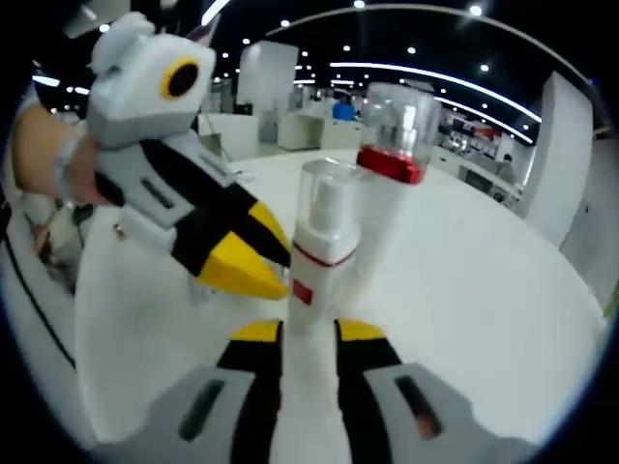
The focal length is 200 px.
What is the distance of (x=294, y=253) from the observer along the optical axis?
104 millimetres

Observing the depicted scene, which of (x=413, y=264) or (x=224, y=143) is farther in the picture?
(x=224, y=143)

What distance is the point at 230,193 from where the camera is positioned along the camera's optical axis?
12.1 centimetres

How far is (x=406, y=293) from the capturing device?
7.30 inches

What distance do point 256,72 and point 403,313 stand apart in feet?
14.220

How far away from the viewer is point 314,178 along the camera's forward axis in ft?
0.271

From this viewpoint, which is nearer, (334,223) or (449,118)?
(334,223)

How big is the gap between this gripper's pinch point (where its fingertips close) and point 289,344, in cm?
4.0

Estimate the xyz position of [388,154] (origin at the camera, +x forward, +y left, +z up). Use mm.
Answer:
(92, -40, 39)

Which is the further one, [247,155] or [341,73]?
[341,73]

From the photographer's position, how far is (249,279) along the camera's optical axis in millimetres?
93

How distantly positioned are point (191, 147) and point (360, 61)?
17.905ft

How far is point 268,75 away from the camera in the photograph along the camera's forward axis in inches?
121.55

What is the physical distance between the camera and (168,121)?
8.8cm

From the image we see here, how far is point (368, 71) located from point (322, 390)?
5718 millimetres

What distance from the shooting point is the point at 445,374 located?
0.108m

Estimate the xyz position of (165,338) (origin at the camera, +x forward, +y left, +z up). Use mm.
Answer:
(113, 114, -86)

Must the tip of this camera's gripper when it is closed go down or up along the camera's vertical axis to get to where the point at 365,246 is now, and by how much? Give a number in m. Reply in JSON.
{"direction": "up", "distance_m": 0.046}

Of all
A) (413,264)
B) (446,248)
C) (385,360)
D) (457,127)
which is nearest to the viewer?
(385,360)

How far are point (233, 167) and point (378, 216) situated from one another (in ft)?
1.346

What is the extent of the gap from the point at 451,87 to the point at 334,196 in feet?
18.094

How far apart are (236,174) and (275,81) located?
13.433 feet

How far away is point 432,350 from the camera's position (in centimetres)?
13.0

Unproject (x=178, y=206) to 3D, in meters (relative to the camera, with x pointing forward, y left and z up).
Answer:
(0.084, 0.065, 0.012)

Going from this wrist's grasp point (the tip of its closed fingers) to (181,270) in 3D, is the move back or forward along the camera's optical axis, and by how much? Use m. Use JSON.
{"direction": "forward", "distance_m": 0.046}

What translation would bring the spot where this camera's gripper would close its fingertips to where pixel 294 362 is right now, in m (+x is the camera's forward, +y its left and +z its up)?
(-0.006, 0.022, -0.039)

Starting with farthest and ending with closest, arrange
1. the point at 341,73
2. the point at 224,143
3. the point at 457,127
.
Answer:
the point at 341,73 > the point at 457,127 > the point at 224,143
